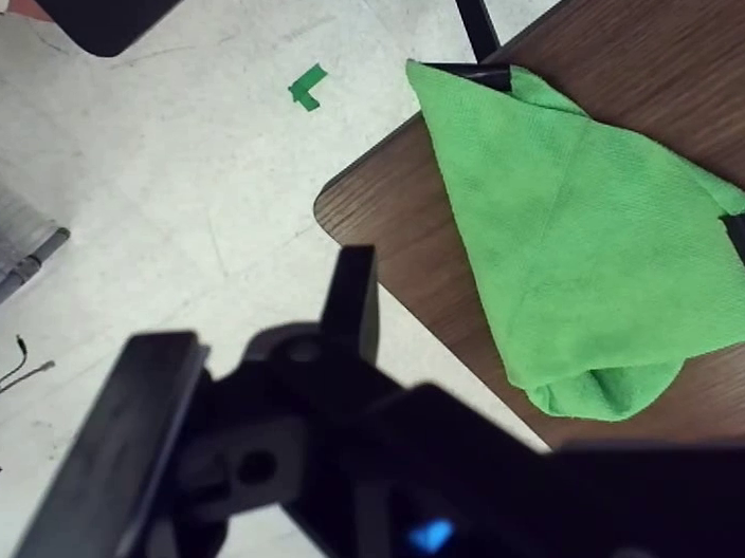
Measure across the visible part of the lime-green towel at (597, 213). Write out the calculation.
Physical size ≈ 14.3 cm
Opposite edges: (469, 257), (713, 175)
Size in pixels = √((713 - 469)² + (257 - 175)²) = 257 px
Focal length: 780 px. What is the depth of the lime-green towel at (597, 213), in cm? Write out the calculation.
Distance = focal length · physical size / size in pixels = 780 · 14.3 / 257 = 43.4 cm
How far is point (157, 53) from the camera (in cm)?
127.9
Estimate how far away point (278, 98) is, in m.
1.285
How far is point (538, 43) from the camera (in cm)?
39.2
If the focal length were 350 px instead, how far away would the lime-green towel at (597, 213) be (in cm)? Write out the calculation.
Distance = focal length · physical size / size in pixels = 350 · 14.3 / 257 = 19.5 cm
